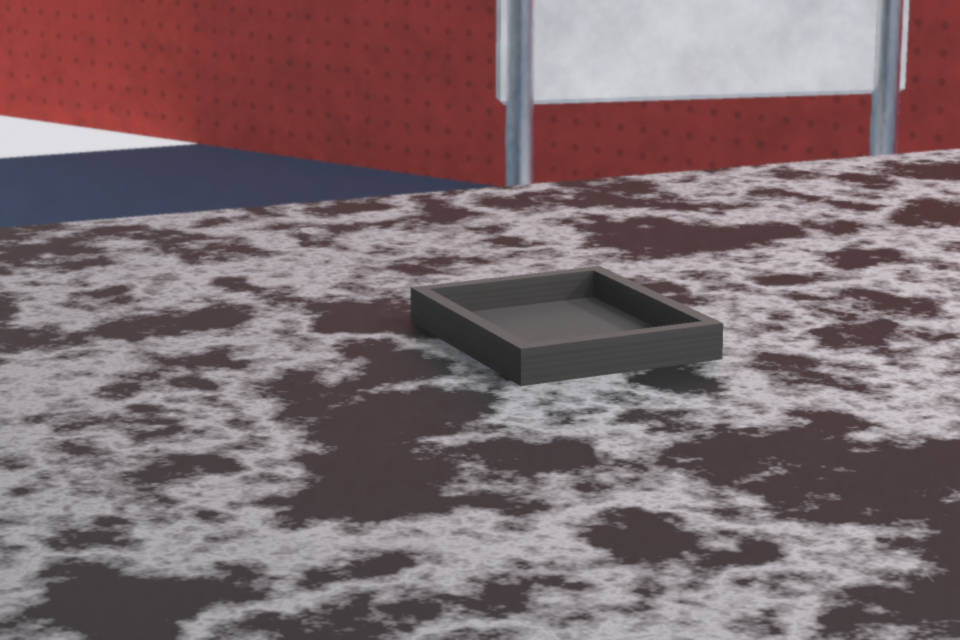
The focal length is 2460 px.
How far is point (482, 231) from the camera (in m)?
1.16
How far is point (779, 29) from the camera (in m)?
2.46
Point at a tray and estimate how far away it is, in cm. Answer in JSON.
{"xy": [565, 325], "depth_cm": 98.5}
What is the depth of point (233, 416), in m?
0.88
